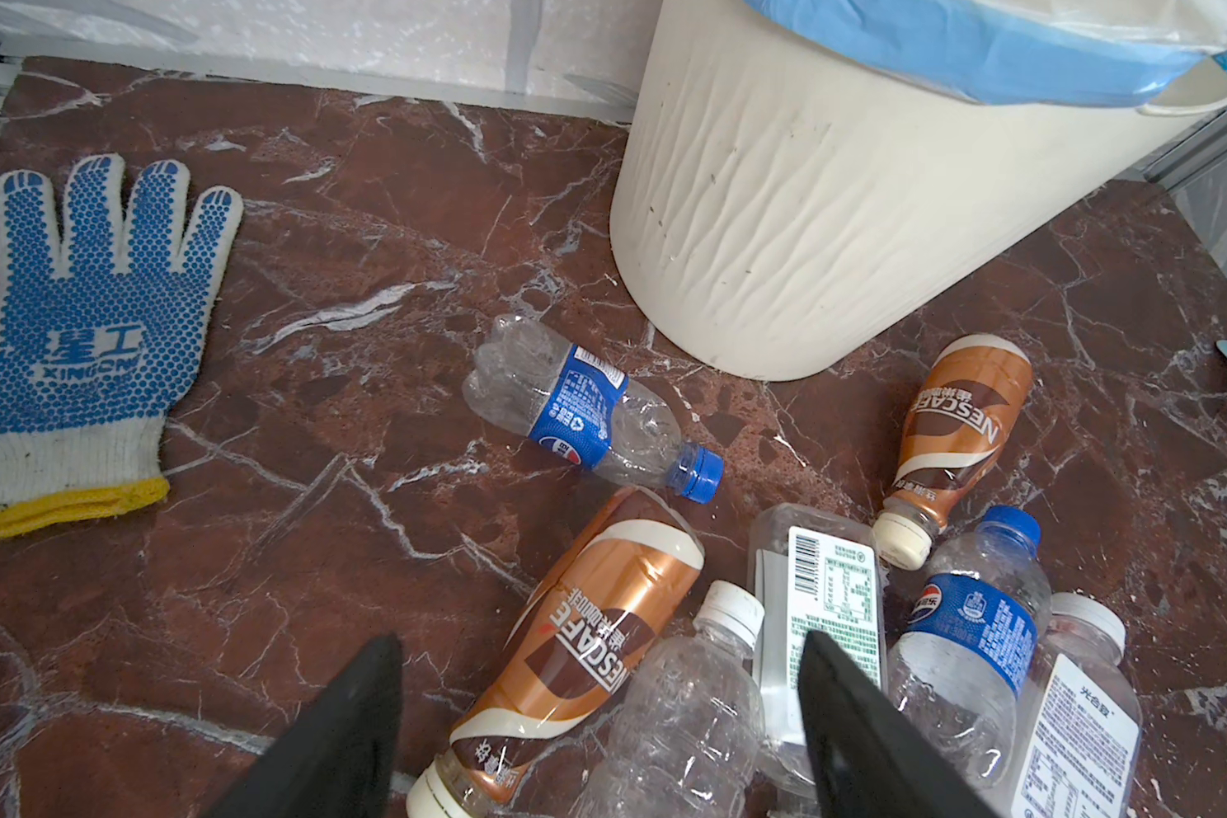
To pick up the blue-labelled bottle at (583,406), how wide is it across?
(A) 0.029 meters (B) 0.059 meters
B
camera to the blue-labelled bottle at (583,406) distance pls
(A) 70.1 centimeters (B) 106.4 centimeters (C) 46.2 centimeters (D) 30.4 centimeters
D
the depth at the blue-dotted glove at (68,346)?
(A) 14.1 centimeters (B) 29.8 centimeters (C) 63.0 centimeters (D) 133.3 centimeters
B
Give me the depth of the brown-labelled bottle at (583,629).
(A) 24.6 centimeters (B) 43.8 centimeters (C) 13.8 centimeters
A
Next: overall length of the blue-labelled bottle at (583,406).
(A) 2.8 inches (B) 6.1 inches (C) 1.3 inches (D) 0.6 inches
B
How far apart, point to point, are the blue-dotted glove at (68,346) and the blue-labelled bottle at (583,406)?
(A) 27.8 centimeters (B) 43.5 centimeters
A
